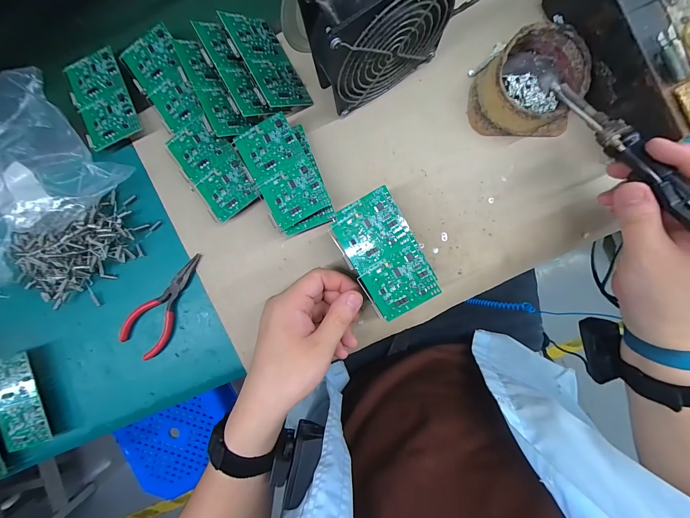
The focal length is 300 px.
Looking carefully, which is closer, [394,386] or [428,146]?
[428,146]

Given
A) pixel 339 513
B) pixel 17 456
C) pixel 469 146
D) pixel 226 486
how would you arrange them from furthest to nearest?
1. pixel 17 456
2. pixel 469 146
3. pixel 226 486
4. pixel 339 513

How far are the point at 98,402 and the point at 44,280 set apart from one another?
15.2cm

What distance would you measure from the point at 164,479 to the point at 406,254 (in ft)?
2.665

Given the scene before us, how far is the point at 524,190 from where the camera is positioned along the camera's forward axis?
0.306 meters

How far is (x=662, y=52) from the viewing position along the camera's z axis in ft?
0.751

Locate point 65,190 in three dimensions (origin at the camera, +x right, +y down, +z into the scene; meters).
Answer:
(-0.284, -0.069, 0.301)

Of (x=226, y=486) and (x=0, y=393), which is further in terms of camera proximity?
(x=0, y=393)

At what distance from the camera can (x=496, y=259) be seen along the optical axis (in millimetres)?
314

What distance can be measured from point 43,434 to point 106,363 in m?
0.101

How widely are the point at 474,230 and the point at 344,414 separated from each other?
25.7cm

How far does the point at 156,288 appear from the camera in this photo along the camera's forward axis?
342 millimetres

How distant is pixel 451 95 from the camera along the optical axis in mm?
312

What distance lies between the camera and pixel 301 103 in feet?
1.007

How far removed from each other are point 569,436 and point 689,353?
12.3cm

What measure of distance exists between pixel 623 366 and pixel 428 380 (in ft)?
0.638

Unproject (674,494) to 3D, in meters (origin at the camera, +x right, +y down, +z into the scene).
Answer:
(0.229, 0.164, 0.206)

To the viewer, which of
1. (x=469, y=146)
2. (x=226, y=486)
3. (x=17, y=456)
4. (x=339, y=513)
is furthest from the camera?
(x=17, y=456)

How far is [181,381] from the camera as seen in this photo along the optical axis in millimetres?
337

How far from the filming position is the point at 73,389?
34.5cm

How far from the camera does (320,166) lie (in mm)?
317

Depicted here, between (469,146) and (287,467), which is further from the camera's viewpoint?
(469,146)

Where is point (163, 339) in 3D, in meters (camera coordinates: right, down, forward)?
(-0.202, 0.090, 0.330)
